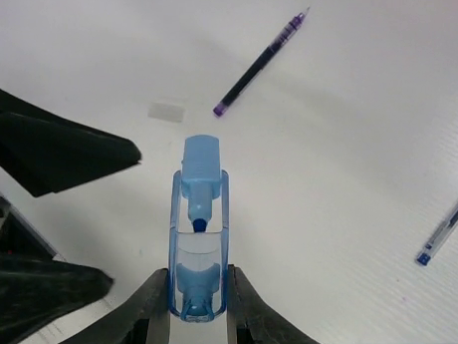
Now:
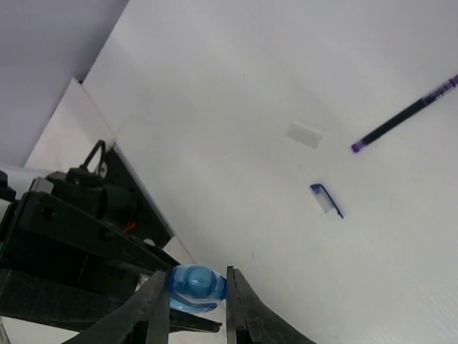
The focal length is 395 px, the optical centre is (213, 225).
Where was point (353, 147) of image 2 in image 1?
[216, 110]
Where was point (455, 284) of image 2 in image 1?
[341, 227]
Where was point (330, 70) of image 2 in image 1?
[178, 40]
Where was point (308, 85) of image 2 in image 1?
[160, 60]
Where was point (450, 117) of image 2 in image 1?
[298, 59]
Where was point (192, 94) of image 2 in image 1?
[49, 96]
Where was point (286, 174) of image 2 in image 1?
[156, 157]
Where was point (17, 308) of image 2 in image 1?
moved
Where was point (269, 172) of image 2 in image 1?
hidden
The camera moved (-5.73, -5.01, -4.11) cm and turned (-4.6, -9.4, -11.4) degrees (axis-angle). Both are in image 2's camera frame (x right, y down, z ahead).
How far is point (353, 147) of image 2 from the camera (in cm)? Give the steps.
Same point in image 1: (216, 110)
Lens distortion: small
With the camera's turn undone = (216, 110) rotated by (4.6, 9.4, 11.4) degrees = (309, 82)
Parallax in y = 82 − 147 = -65 px
Pixels from centre = 82 − 225 = -143 px
Depth = (focal length × move down − pixels from centre × move ahead) / parallax = (395 × (-5.01) − (-143) × (-4.11)) / (-65) = (-1978.95 − 587.73) / (-65) = -2566.68 / (-65) = 39.5 cm
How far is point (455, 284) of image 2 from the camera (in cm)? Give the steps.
Same point in image 1: (341, 227)
Lens distortion: small
With the camera's turn undone = (341, 227) rotated by (4.6, 9.4, 11.4) degrees = (417, 228)
Parallax in y = 228 − 284 = -56 px
Pixels from centre = 228 − 225 = 3 px
Depth = (focal length × move down − pixels from centre × move ahead) / parallax = (395 × (-5.01) − 3 × (-4.11)) / (-56) = (-1978.95 − (-12.33)) / (-56) = -1966.62 / (-56) = 35.1 cm
